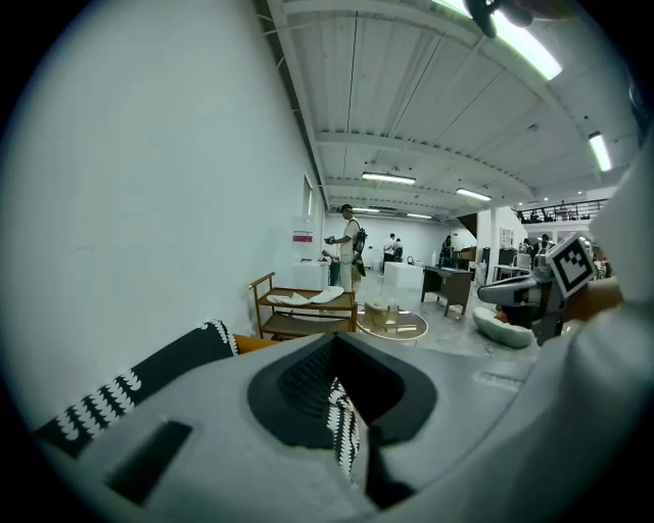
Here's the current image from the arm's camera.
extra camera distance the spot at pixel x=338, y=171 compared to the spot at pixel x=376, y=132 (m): 1.40
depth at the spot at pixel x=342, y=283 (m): 2.65
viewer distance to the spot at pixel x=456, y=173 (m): 2.62
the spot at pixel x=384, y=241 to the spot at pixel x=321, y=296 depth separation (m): 3.33
